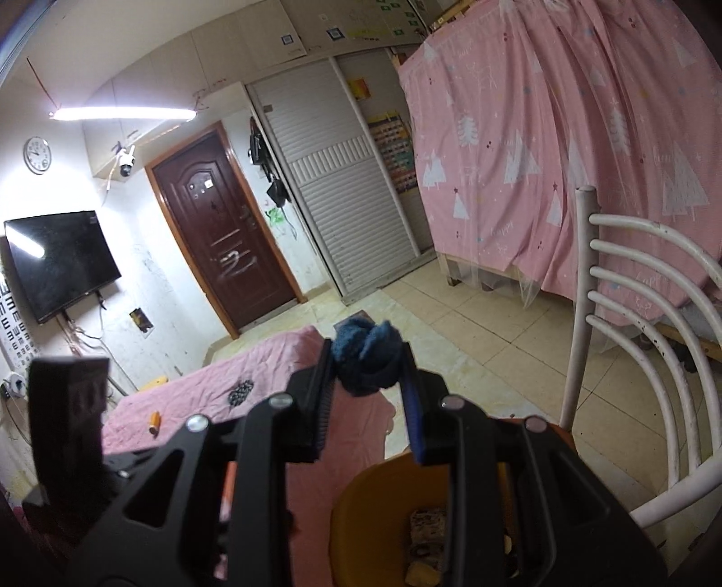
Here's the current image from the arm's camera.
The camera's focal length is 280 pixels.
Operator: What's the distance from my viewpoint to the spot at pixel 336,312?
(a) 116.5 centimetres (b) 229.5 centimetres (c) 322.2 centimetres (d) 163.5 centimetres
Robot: (b)
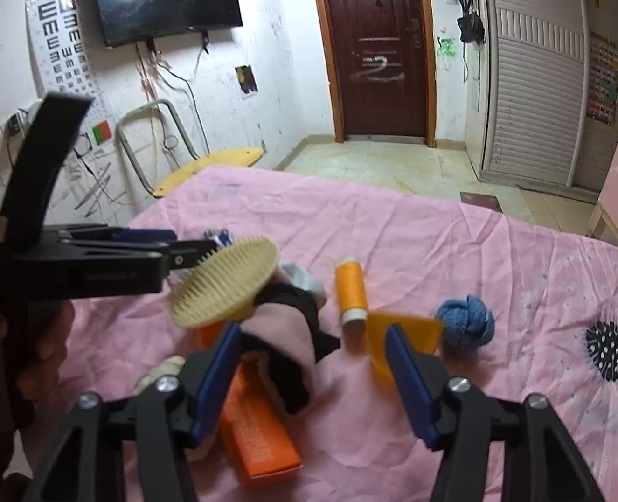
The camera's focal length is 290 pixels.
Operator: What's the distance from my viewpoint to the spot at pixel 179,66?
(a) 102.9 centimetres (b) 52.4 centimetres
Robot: (a)
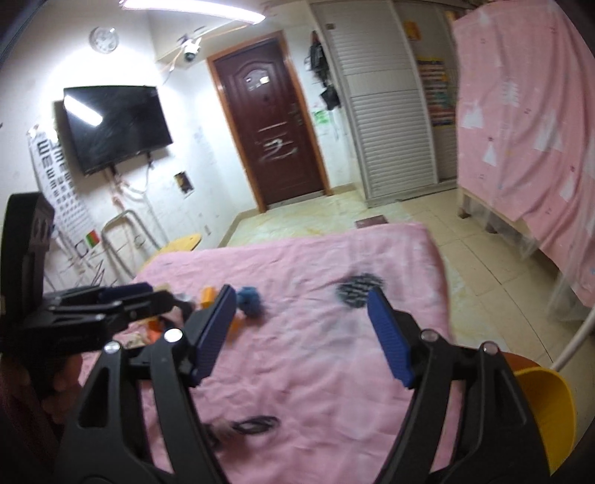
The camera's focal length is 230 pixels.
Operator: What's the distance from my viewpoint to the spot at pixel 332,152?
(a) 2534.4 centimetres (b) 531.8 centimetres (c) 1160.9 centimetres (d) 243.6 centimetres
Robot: (d)
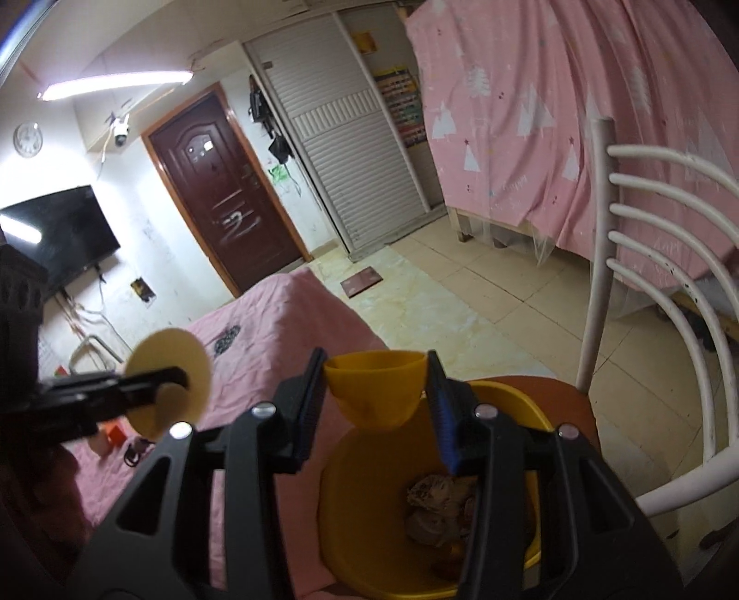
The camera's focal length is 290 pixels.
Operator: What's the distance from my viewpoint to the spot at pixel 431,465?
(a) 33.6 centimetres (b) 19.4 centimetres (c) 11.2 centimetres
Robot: (a)
